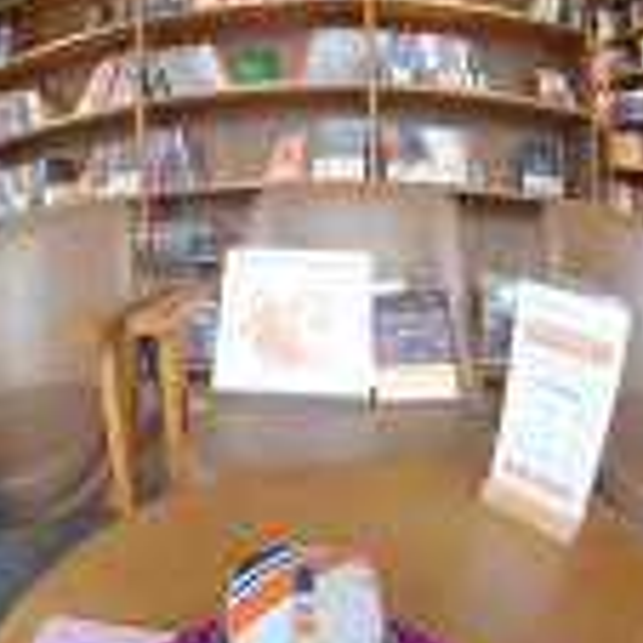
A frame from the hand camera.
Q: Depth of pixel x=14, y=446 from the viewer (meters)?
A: 0.727 meters.
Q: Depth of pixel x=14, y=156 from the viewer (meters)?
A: 1.957 meters.
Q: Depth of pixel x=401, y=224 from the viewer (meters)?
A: 1.023 meters.
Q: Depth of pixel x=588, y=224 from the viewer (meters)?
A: 0.988 meters.
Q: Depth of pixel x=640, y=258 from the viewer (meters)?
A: 0.982 meters.
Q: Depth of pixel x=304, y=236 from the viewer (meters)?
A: 1.022 meters.
